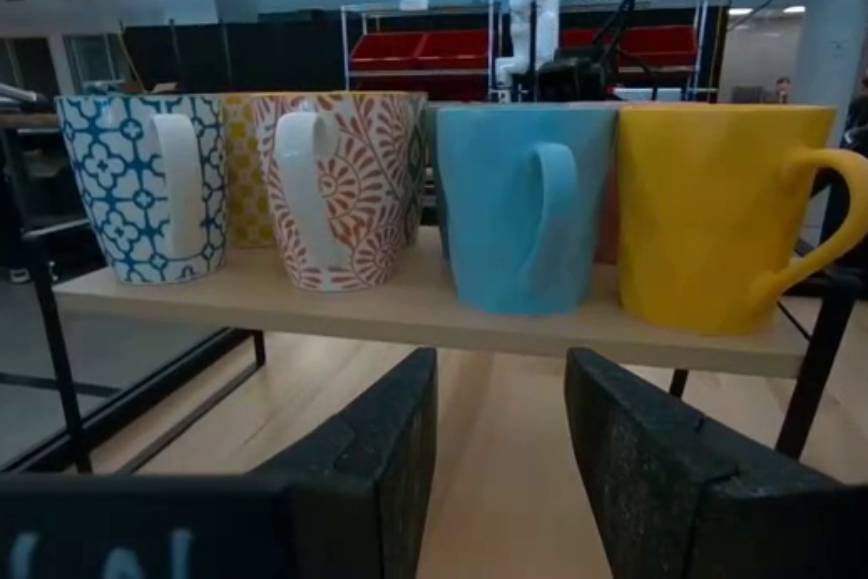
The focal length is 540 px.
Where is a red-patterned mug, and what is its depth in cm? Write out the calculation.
Pixel: (350, 186)
Edges: (339, 94), (339, 290)
Span in the image = 290 - 94 = 196 px
Real span: about 10.3 cm
Distance = focal length * real span / span in the image = 540 * 10.3 / 196 = 28.4 cm
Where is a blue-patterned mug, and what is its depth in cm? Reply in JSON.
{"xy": [137, 186], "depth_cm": 28.9}
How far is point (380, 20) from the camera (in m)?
4.439
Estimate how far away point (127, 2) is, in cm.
443.2
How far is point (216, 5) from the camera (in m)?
4.504
